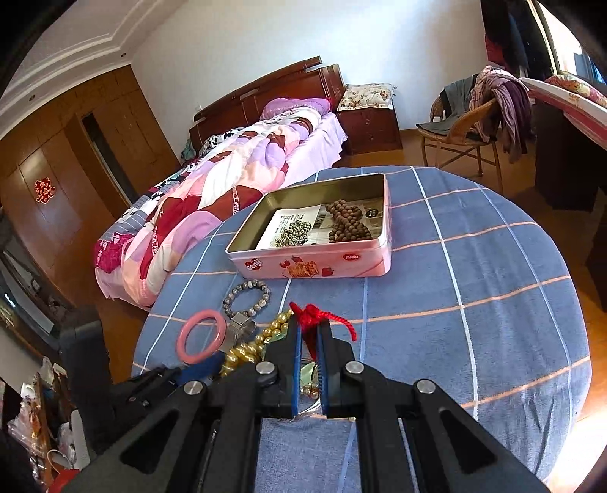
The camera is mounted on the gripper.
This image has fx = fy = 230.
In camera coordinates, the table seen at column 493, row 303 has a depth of 154 mm.
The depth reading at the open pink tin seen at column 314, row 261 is 246 mm.
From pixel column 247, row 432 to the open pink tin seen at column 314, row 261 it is 205 mm.
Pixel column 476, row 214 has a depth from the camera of 228 mm.
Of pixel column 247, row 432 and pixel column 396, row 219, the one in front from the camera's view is pixel column 247, row 432.
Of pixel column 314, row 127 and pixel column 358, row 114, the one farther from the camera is pixel column 358, row 114.
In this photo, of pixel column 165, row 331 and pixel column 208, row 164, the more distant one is pixel column 208, row 164.
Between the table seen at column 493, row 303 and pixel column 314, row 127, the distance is 1626 mm.
